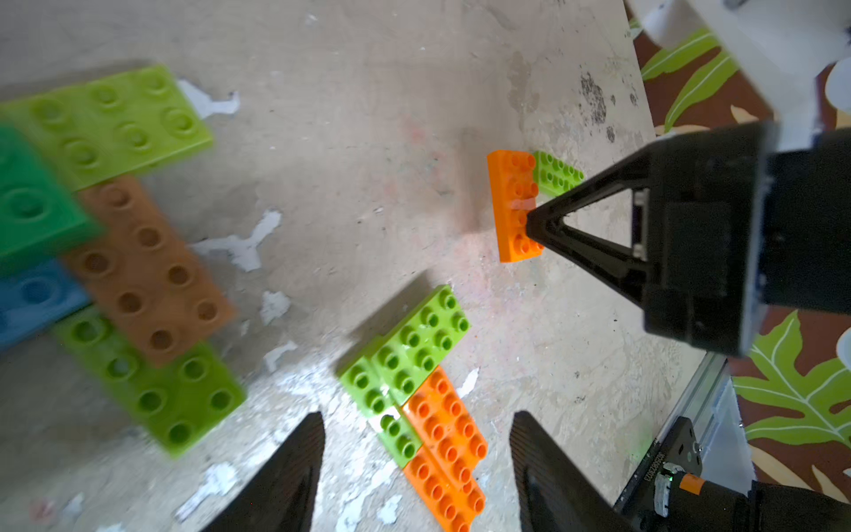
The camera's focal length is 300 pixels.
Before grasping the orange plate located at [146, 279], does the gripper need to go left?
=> Yes.
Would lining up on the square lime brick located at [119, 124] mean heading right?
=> No.
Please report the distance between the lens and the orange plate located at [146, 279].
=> 11.1 centimeters.
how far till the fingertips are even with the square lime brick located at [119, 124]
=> 5.9 centimeters.
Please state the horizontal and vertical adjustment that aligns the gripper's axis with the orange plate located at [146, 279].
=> Left by 10.3 centimeters; up by 3.2 centimeters.
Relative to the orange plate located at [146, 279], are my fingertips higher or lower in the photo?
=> Lower.
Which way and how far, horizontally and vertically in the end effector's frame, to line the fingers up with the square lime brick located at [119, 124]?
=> Left by 11.3 centimeters; up by 8.0 centimeters.
